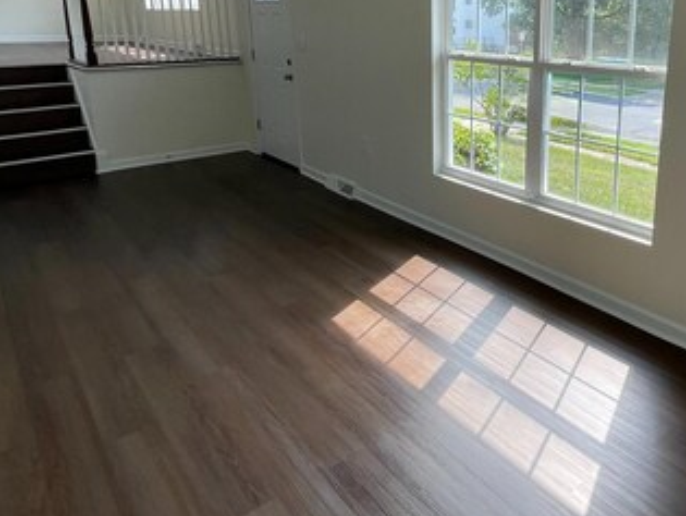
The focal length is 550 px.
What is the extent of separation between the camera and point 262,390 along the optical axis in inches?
95.6

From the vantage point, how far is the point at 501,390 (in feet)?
7.23

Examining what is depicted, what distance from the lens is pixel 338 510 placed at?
6.09 ft

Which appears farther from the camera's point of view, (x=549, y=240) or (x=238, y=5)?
(x=238, y=5)

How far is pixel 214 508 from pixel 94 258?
2301mm

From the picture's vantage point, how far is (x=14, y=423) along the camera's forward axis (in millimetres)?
2458

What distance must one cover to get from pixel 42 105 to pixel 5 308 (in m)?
3.05

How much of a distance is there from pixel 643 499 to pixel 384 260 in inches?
78.8

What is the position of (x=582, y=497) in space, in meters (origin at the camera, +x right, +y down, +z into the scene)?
(0.74, 0.72, 1.72)

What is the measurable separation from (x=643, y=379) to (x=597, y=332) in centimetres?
36

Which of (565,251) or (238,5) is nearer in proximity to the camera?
(565,251)

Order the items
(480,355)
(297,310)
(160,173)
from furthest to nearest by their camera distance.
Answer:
(160,173), (297,310), (480,355)

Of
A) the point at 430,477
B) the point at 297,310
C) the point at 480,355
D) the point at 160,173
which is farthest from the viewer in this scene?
the point at 160,173

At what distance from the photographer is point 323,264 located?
3.45 m

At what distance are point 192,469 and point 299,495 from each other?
1.26 ft

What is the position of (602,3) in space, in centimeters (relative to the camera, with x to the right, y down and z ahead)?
(116, -115, 217)

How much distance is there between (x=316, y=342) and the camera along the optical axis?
8.83 ft

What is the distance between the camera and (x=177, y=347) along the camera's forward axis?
110 inches

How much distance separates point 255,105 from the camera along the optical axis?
230 inches

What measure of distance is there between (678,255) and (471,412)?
109 centimetres

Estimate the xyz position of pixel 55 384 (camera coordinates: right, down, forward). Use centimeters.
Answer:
(-105, 44, 266)

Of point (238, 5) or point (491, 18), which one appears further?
point (238, 5)

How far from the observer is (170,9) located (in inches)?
248
